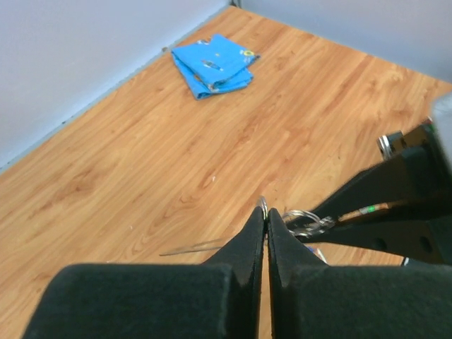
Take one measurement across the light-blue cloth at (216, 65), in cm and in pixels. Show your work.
Real span ≈ 18.8 cm
Endpoints: (184, 77), (253, 52)
Span in the image = sqrt((253 - 184)^2 + (77 - 52)^2) = 73 px
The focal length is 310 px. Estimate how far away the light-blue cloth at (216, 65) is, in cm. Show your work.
Distance = focal length * real span / span in the image = 310 * 18.8 / 73 = 79.8 cm
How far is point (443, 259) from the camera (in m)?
0.124
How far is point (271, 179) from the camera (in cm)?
57.5
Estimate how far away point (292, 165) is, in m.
0.593
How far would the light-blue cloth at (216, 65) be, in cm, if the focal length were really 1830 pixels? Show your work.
Distance = focal length * real span / span in the image = 1830 * 18.8 / 73 = 471.3 cm
